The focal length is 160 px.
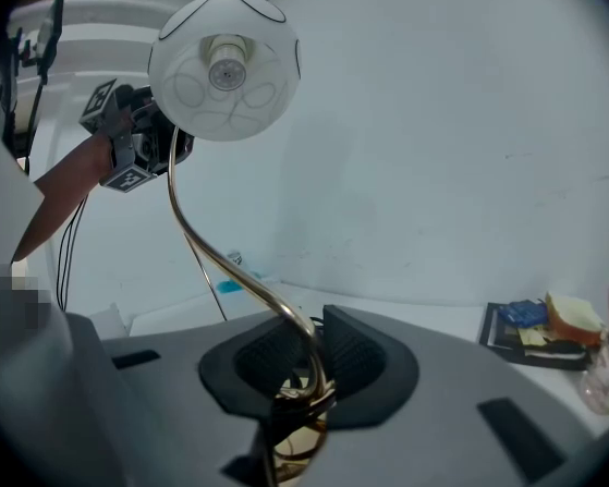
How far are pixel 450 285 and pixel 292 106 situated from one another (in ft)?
2.39

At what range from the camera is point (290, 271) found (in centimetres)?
67.1

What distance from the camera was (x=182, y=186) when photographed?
2.035 feet

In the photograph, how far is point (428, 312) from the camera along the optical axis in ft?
1.04

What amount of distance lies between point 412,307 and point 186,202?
913 mm

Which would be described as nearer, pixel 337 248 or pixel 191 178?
pixel 337 248

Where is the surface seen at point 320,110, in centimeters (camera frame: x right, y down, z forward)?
(4.8, -40.8, 41.2)

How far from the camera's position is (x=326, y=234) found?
20.12 inches

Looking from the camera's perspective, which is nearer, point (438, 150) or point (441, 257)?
point (438, 150)

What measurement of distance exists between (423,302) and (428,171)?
1.018 ft

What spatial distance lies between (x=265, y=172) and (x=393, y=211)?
1.724ft

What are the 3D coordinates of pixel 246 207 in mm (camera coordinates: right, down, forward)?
(-291, -177, 788)

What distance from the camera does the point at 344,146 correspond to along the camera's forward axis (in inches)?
15.59

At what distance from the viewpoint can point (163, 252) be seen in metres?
0.58

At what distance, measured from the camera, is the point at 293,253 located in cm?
63.1

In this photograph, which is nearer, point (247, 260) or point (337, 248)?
point (337, 248)

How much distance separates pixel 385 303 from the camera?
0.41 m
